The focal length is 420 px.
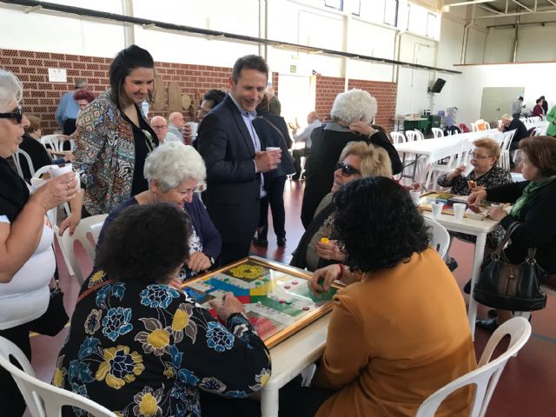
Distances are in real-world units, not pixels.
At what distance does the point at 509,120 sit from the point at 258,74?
8.23 meters

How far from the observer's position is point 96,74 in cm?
589

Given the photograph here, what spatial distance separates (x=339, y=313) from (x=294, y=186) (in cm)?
623

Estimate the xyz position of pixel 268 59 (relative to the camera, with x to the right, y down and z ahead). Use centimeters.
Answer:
(-20, -297, 830)

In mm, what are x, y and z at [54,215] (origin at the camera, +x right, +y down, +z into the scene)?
(-1727, 57, 3221)

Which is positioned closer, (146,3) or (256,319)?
(256,319)

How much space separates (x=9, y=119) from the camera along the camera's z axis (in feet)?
4.42

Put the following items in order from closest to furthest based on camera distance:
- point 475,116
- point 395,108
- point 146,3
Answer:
1. point 146,3
2. point 395,108
3. point 475,116

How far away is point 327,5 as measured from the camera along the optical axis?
31.0 ft

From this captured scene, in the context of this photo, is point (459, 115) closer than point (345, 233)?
No

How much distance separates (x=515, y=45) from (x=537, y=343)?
671 inches

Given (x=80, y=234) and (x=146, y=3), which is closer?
(x=80, y=234)

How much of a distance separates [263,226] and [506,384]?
277 centimetres

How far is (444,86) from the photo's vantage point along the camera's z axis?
590 inches

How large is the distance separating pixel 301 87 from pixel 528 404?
8.31 meters

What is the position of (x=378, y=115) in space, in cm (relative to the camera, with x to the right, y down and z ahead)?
(281, -261, 1167)

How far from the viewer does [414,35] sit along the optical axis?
12.5 metres

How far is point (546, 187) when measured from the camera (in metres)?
2.43

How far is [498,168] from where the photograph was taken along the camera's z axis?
11.0 ft

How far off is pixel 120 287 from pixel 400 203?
81cm

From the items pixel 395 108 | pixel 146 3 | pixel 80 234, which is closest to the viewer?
pixel 80 234

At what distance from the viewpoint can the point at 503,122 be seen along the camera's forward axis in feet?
28.8

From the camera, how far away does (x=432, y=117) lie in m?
13.5
